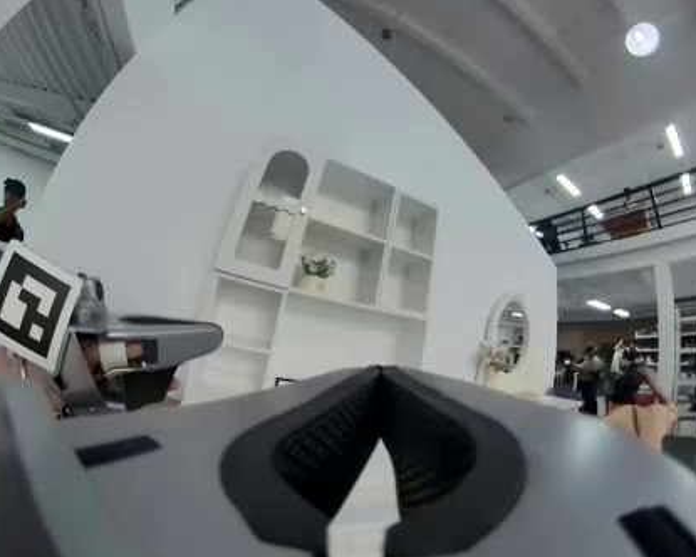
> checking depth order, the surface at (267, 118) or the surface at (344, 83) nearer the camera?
the surface at (267, 118)
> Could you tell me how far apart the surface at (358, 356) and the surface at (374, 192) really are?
0.88 m
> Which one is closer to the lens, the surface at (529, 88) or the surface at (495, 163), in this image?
the surface at (529, 88)
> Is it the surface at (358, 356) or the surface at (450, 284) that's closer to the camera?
the surface at (358, 356)
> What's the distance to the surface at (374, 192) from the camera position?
1.30 m
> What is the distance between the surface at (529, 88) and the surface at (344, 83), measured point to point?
4.89 m
